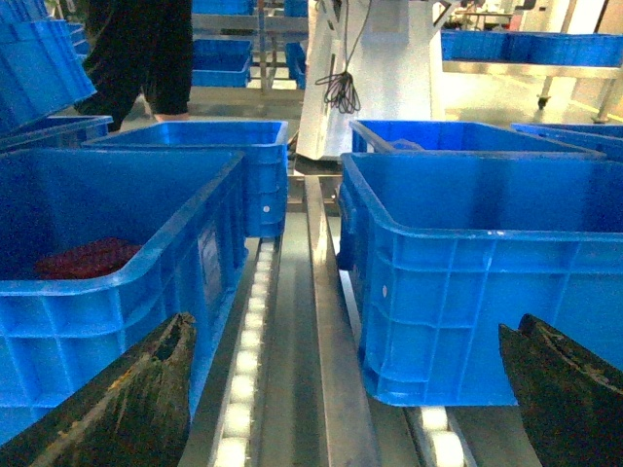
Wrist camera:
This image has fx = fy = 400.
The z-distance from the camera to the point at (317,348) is 40 cm.
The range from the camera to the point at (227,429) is 33 cm.
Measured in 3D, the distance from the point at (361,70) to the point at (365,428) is 131 cm.
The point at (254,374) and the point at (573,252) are 29 cm apart.
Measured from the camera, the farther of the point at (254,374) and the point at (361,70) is the point at (361,70).
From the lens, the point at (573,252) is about 27 cm away.
